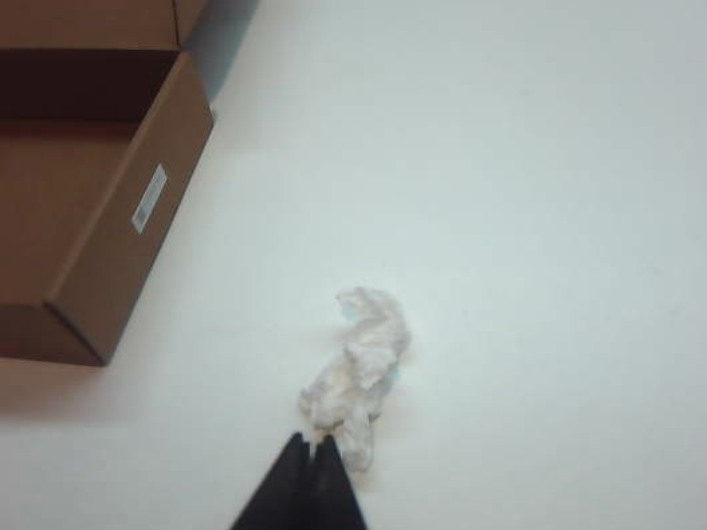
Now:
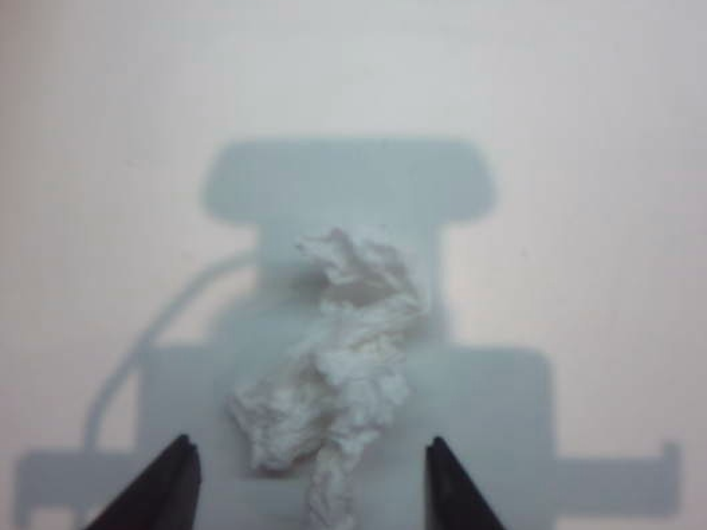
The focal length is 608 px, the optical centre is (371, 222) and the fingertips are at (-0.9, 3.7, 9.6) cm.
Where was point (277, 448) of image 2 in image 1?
[325, 408]
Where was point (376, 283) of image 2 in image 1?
[378, 316]
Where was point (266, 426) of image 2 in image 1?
[319, 397]
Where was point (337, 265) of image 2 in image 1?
[357, 306]
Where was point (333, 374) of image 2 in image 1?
[356, 351]
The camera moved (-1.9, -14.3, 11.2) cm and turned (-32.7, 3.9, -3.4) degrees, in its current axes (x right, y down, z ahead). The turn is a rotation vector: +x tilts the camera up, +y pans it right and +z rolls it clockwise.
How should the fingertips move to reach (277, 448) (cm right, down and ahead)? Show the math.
Same point in image 1: (325, 408)
Lens distortion: small
Without the rotation = (325, 408) rotated by (32.7, -3.9, 3.4) degrees = (282, 47)
Shift in y = 47 - 448 = -401 px
Pixels from centre = 47 - 222 = -175 px
Depth = (focal length × move down - pixels from centre × move ahead) / shift = (608 × (-14.3) - (-175) × 11.2) / (-401) = (-8694.4 - (-1960)) / (-401) = -6734.4 / (-401) = 16.8 cm
Right of the camera = (x - centre x) × depth / focal length = (277 - 371) × 16.8 / 608 = -2.6 cm
Down from the camera = (y - centre y) × depth / focal length = (448 - 222) × 16.8 / 608 = 6.2 cm
Offset = (right, down, depth) - fingertips = (-2.6, 6.2, 16.8) - (-0.9, 3.7, 9.6) = (-1.7, 2.5, 7.2) cm
Would closing now pinch that exact spot? no
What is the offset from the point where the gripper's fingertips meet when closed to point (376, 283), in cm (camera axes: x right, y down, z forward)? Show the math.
Same point in image 1: (378, 316)
Lens distortion: small
Without the rotation = (378, 316) rotated by (32.7, -3.9, 3.4) degrees = (339, -49)
Shift in y = -49 - 283 = -332 px
Pixels from centre = -49 - 222 = -271 px
Depth = (focal length × move down - pixels from centre × move ahead) / shift = (608 × (-14.3) - (-271) × 11.2) / (-332) = (-8694.4 - (-3035.2)) / (-332) = -5659.2 / (-332) = 17.0 cm
Right of the camera = (x - centre x) × depth / focal length = (376 - 371) × 17.0 / 608 = 0.1 cm
Down from the camera = (y - centre y) × depth / focal length = (283 - 222) × 17.0 / 608 = 1.7 cm
Offset = (right, down, depth) - fingertips = (0.1, 1.7, 17.0) - (-0.9, 3.7, 9.6) = (1.0, -2.0, 7.4) cm
Would closing now pinch that exact spot? no
